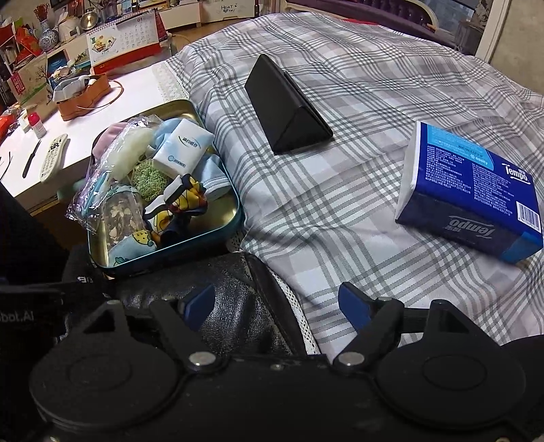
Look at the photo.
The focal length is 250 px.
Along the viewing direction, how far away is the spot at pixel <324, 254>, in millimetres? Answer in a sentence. Relative to the camera, the spot at pixel <324, 254> sits at a depth of 225 millimetres.
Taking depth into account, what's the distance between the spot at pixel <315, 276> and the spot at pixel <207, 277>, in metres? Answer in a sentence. From the spot at pixel <315, 276> to the spot at pixel <207, 277> it is 0.100 metres.
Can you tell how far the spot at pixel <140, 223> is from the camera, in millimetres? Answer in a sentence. The estimated depth of the spot at pixel <140, 223> from the camera is 259 millimetres.
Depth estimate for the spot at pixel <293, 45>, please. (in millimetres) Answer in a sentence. The range from the camera to the spot at pixel <293, 45> is 447 millimetres.
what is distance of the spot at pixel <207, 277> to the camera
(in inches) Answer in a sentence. The spot at pixel <207, 277> appears at a camera distance of 9.0 inches.
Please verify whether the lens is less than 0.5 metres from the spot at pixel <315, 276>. Yes.
